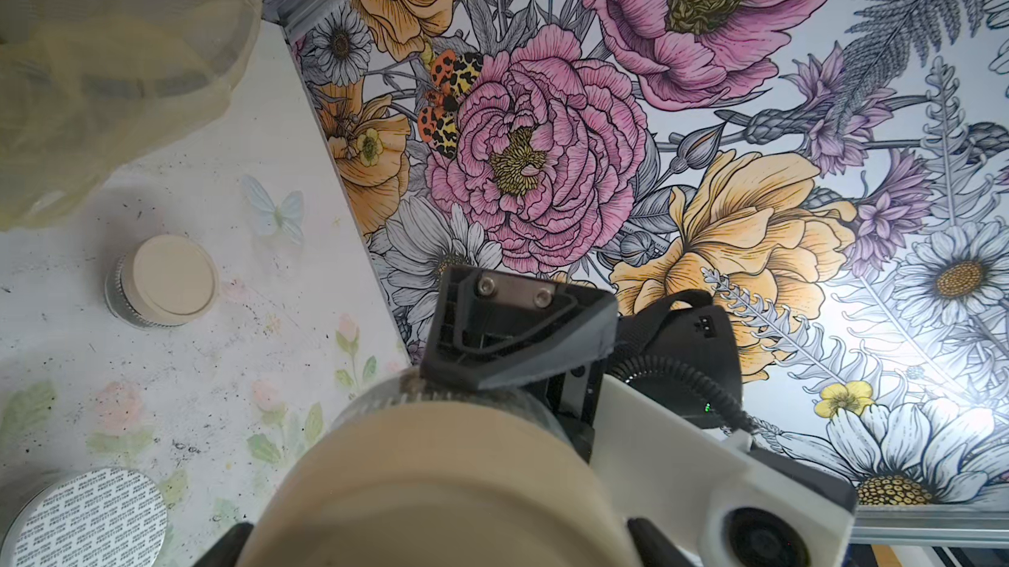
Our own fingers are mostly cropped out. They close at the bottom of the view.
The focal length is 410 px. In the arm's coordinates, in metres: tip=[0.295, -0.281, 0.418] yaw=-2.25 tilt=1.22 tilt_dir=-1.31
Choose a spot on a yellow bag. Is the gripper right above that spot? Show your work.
Yellow bag: pixel (49, 70)
Where the gripper would land: (13, 516)
Gap right in the picture ≈ -0.076 m, after correcting for the viewing angle (in raw pixels, the point is right of the landing spot)
Gap up in the picture ≈ 0.150 m
Picture right, in the arm's axes = (cos(yaw), sin(yaw)) = (cos(-2.25), sin(-2.25)) = (-0.628, -0.778)
Picture up, in the arm's axes = (-sin(yaw), cos(yaw)) = (0.778, -0.628)
Move = gap right × picture right + gap up × picture up = -0.076 × (-0.628, -0.778) + 0.150 × (0.778, -0.628) = (0.164, -0.035) m
Goal = tip + move = (0.295, -0.281) + (0.164, -0.035) = (0.459, -0.316) m
Distance to move = √(0.164² + (-0.035)²) = 0.168 m
Lined up (within 0.02 m)? 0.168 ≥ 0.02, so no
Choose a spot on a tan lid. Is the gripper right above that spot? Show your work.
Tan lid: pixel (170, 272)
Where the gripper would land: (13, 516)
Gap right in the picture ≈ 0.062 m
Gap up in the picture ≈ 0.190 m
Picture right, in the arm's axes = (cos(yaw), sin(yaw)) = (cos(-2.25), sin(-2.25)) = (-0.628, -0.778)
Picture up, in the arm's axes = (-sin(yaw), cos(yaw)) = (0.778, -0.628)
Move = gap right × picture right + gap up × picture up = 0.062 × (-0.628, -0.778) + 0.190 × (0.778, -0.628) = (0.109, -0.168) m
Goal = tip + move = (0.295, -0.281) + (0.109, -0.168) = (0.404, -0.449) m
Distance to move = √(0.109² + (-0.168)²) = 0.200 m
Lined up (within 0.02 m)? 0.200 ≥ 0.02, so no
